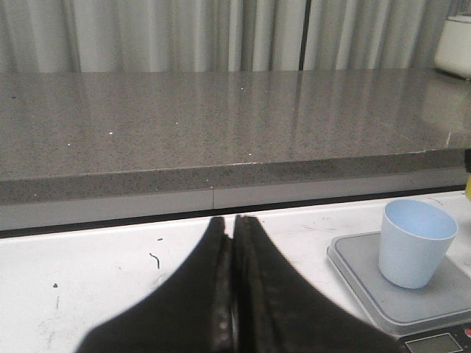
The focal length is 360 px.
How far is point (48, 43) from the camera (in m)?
1.03
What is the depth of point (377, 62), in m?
1.26
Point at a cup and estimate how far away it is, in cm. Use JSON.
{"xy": [408, 261], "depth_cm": 39.5}
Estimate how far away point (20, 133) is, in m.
0.65
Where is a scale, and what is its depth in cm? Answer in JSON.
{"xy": [429, 318], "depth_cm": 38.6}
